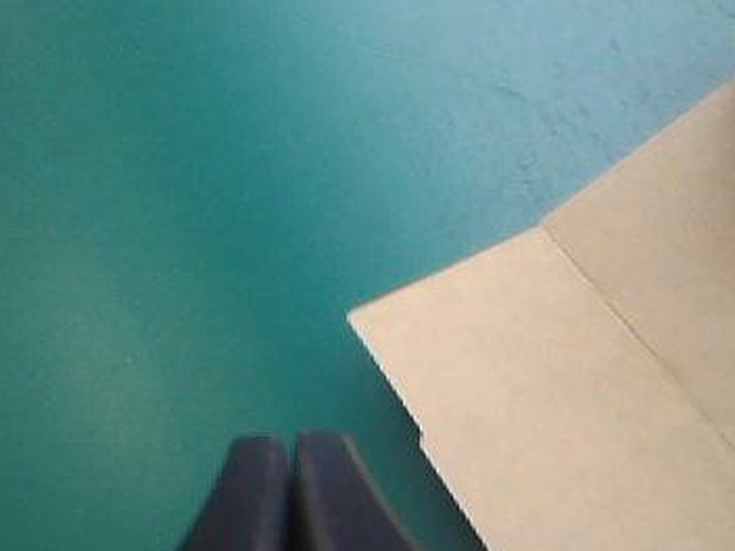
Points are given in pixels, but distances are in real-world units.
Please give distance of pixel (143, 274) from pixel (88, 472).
approximately 10.4 cm

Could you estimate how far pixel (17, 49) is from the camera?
approximately 62.1 cm

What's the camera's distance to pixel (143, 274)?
approximately 53.0 cm

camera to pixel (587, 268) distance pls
approximately 45.3 cm

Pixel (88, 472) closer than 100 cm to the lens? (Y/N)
Y

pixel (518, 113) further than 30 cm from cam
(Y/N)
Y

